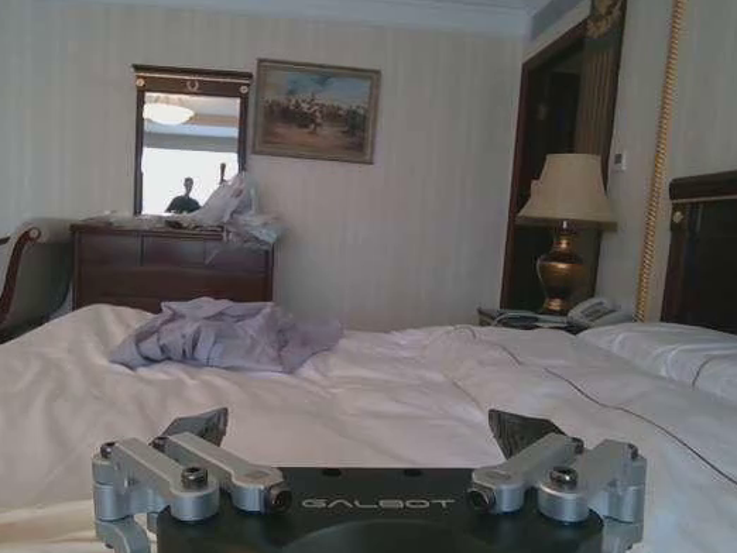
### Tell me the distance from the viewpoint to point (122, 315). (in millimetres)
1643 mm

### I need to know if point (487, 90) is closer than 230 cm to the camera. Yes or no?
no

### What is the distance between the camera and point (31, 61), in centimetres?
336.4 cm

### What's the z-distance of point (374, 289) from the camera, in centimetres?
377.8 cm

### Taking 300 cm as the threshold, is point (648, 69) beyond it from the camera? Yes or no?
no

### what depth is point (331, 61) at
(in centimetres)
362.2 cm

